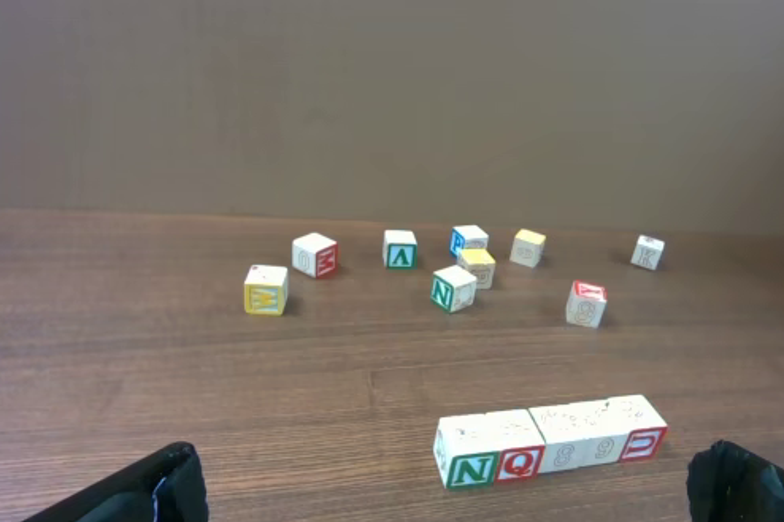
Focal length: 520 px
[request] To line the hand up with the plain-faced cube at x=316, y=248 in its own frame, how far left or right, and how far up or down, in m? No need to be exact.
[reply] 0.13 m left, then 0.11 m down
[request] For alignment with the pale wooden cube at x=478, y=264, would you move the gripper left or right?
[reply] right
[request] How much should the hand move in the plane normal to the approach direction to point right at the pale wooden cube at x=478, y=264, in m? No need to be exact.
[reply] 0.02 m right, then 0.13 m down
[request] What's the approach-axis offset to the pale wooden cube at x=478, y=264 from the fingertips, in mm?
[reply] 389 mm
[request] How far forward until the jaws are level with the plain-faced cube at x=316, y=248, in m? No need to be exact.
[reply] 0.37 m
